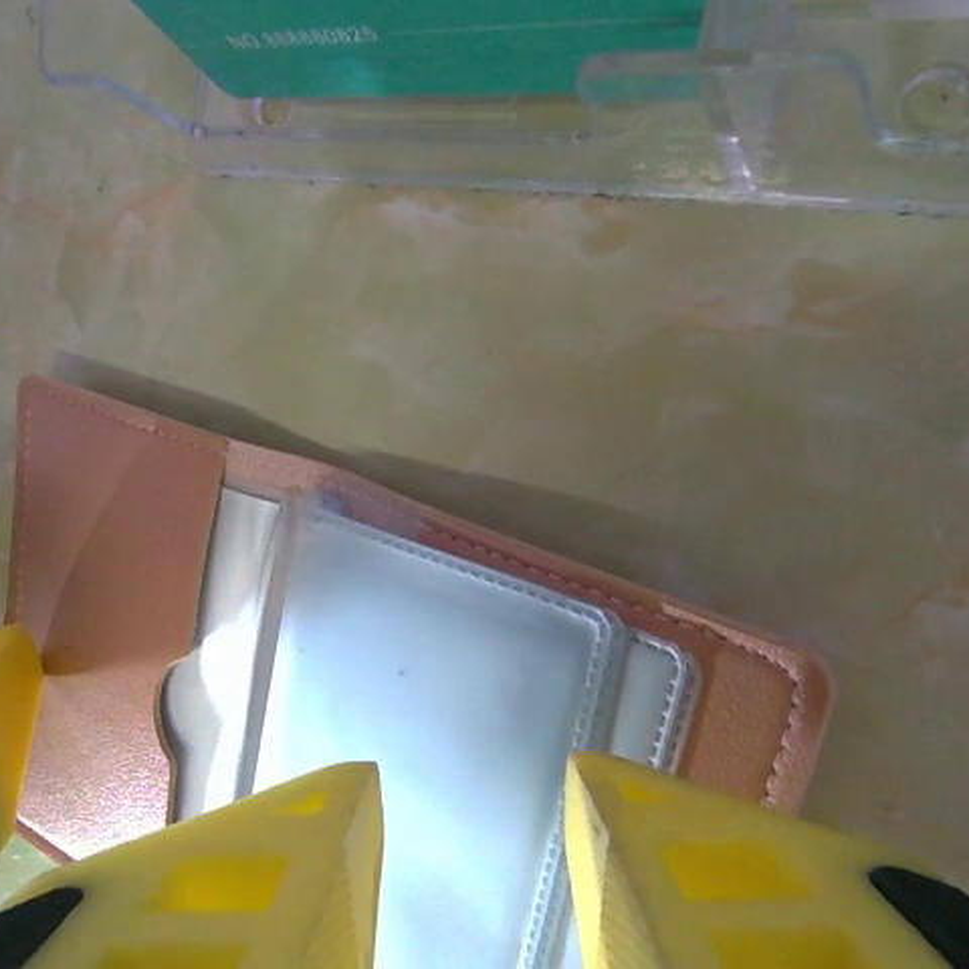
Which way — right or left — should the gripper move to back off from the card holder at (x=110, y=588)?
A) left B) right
B) right
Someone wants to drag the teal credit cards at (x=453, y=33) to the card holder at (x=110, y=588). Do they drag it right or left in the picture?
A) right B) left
B) left
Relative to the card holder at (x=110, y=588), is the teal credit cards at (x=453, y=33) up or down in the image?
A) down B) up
B) up
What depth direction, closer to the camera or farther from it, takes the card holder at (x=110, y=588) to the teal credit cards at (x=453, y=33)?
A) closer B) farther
A) closer
